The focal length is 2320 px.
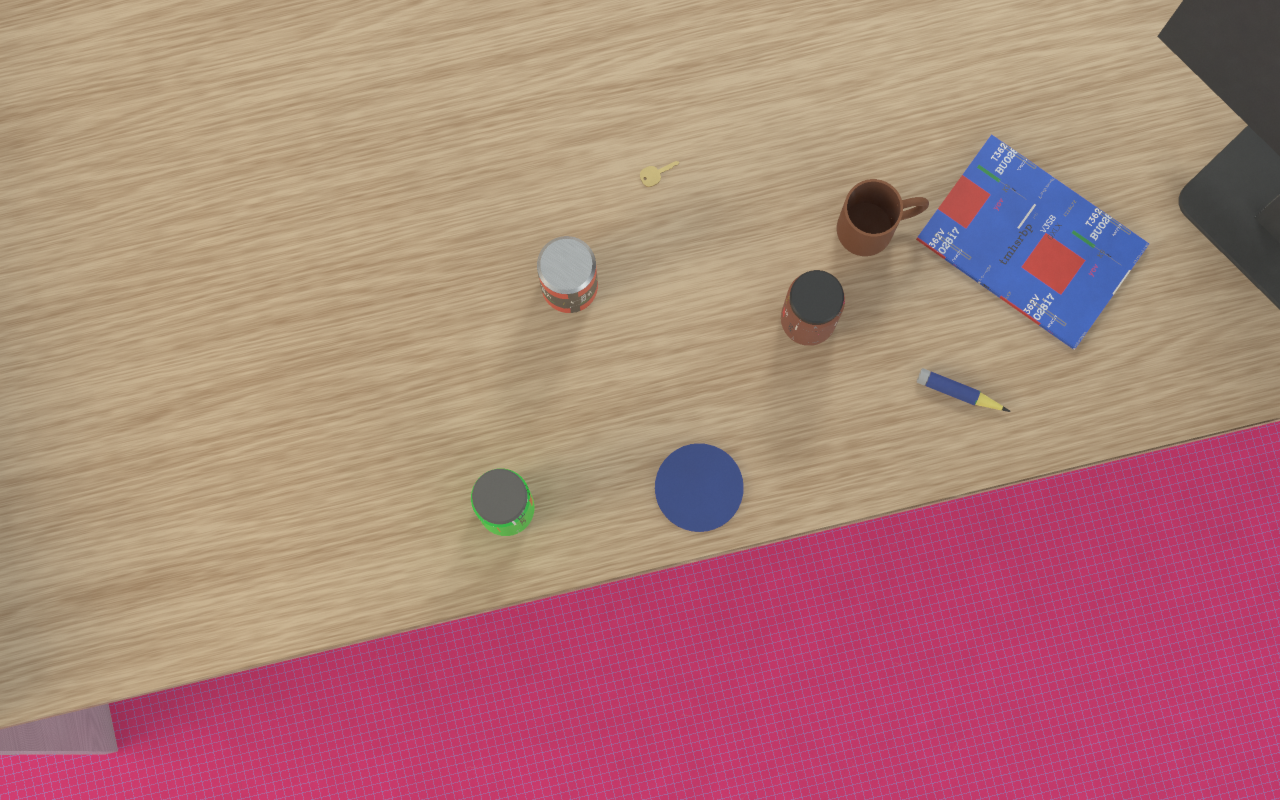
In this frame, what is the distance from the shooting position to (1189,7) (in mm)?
2488

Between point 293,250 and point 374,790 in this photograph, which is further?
point 374,790

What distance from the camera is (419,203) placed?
2.723 metres

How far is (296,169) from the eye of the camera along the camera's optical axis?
2.730m

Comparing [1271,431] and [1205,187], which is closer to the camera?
[1205,187]

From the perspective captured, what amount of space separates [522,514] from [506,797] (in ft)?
3.474

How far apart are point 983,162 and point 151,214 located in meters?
0.976

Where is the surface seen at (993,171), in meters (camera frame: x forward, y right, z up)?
(2.718, 0.413, 0.267)

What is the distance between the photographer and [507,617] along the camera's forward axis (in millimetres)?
3540

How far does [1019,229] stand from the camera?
2.708 meters

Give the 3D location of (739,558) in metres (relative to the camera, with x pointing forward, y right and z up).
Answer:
(3.554, 0.152, -0.242)

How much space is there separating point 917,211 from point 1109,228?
0.230 meters

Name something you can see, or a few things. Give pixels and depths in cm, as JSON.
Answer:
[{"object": "book", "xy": [1032, 242], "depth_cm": 270.5}, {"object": "jar", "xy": [812, 307], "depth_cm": 256.6}]

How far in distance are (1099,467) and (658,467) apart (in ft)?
3.706

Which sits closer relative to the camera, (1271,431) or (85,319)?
(85,319)

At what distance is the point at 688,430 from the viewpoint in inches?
105.62

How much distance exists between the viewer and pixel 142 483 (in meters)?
2.674

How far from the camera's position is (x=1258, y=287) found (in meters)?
2.701
